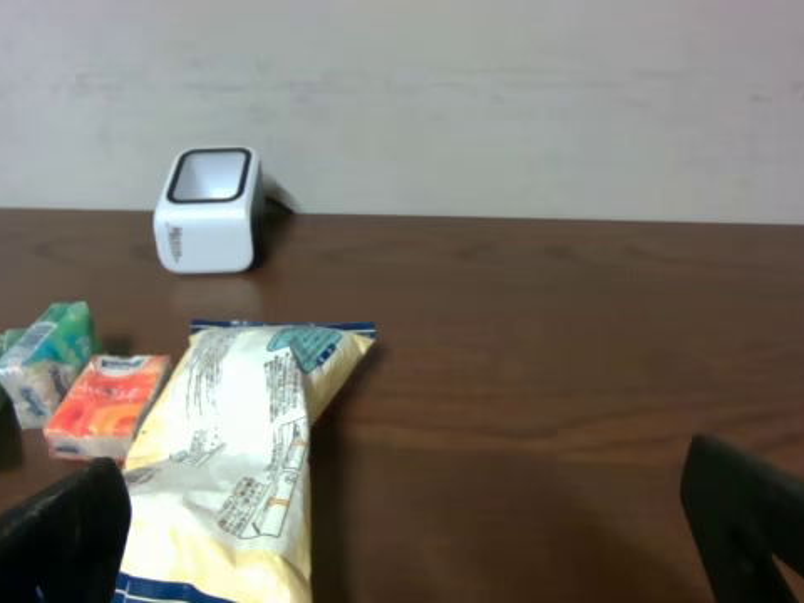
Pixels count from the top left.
Query: How long does the teal packet located at x=41, y=362 measure from end to end in centimetres? No need to be exact. Digits only.
Result: 7
Query: What's the grasp width for the teal packet located at x=41, y=362 in centimetres? No need to be exact. Digits only.
Result: 4
Query: Tell me the distance between the camera and the teal packet located at x=41, y=362. Use centimetres. No need to be exact. Digits only.
Result: 32
Query: What's the distance to the chip bag located at x=216, y=463 from the camera position in centimetres? No need to be exact. Digits only.
Result: 26
